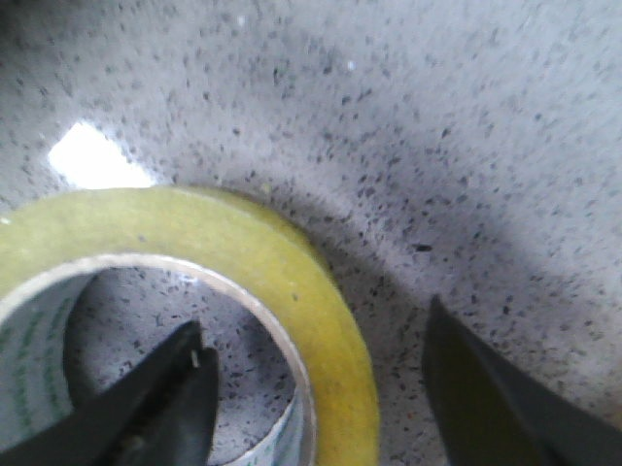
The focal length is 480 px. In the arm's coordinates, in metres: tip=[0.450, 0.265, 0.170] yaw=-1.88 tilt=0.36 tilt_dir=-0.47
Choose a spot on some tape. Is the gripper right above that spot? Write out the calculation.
Tape: at (210, 235)
Where the gripper would land: (320, 353)
Gap right in the image ≈ -0.024 m
Gap up in the image ≈ 0.029 m
Image right, in the arm's axes = (cos(yaw), sin(yaw)) = (cos(-1.88), sin(-1.88)) = (-0.304, -0.953)
Image up, in the arm's axes = (-sin(yaw), cos(yaw)) = (0.953, -0.304)
Move = gap right * image right + gap up * image up = -0.024 * (-0.304, -0.953) + 0.029 * (0.953, -0.304) = (0.035, 0.014) m
New position = tip + move = (0.450, 0.265) + (0.035, 0.014) = (0.485, 0.279) m
Length of the move = sqrt(0.035^2 + 0.014^2) = 0.038 m
Lined up (within 0.02 m)? 0.038 >= 0.02, so no
